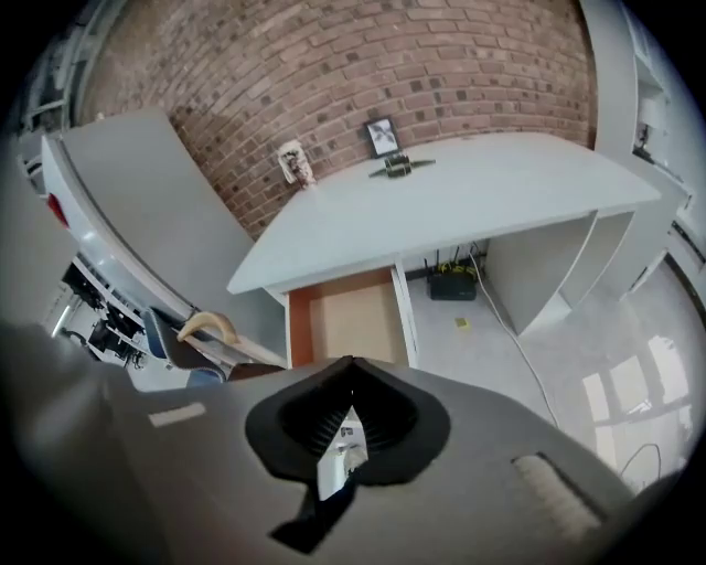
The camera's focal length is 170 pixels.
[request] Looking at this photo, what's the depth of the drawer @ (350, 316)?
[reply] 0.435 m
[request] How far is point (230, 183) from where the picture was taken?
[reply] 0.646 m
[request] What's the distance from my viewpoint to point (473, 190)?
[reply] 0.212 m
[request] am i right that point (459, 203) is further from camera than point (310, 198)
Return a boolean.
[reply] false
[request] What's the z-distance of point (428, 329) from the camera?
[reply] 0.762 m
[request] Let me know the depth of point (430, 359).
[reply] 0.672 m
